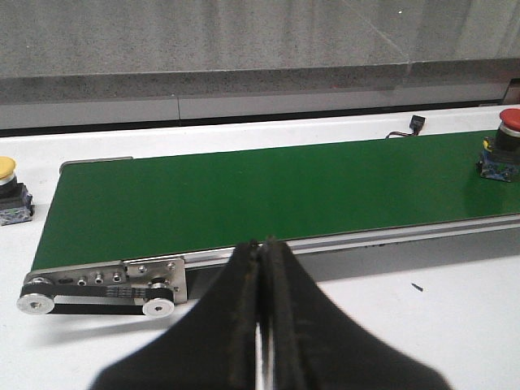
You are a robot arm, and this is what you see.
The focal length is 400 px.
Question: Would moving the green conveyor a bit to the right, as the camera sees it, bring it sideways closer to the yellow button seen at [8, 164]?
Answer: no

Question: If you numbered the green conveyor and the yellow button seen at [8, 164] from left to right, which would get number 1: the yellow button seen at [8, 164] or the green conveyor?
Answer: the yellow button

